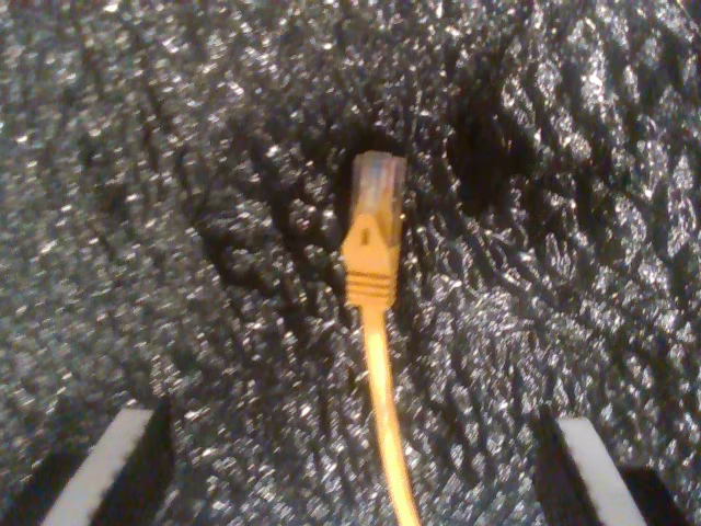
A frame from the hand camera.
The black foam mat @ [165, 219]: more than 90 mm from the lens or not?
Yep
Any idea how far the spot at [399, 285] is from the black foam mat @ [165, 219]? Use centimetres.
6 cm
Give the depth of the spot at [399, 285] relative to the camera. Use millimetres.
179 mm
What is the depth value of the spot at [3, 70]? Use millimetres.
149 mm
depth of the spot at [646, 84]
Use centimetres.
16 cm
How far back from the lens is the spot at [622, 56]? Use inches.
6 in
